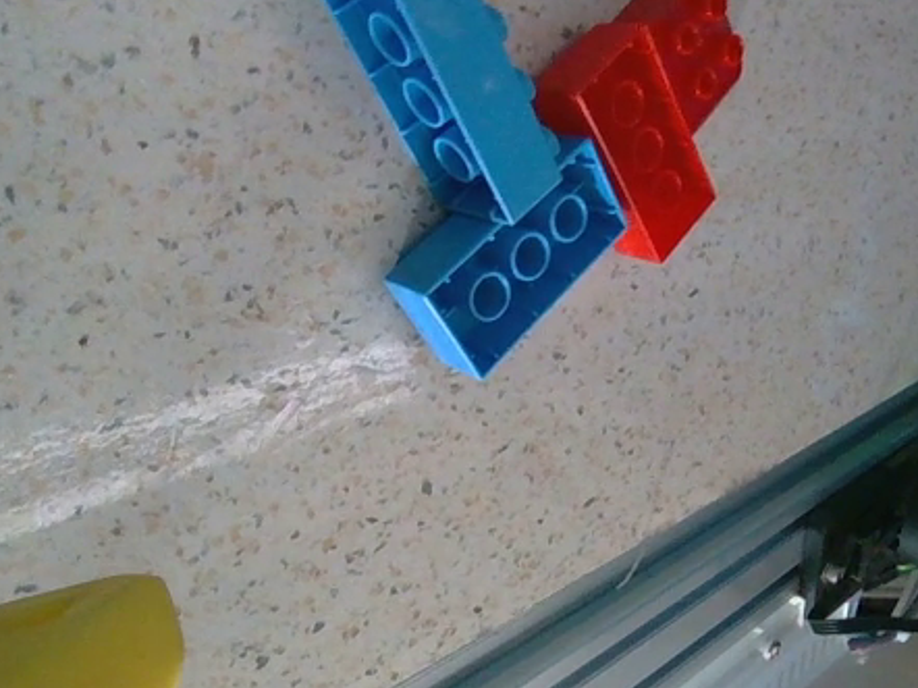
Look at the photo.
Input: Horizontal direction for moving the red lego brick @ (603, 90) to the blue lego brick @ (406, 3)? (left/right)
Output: left
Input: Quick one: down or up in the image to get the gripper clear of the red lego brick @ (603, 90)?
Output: down
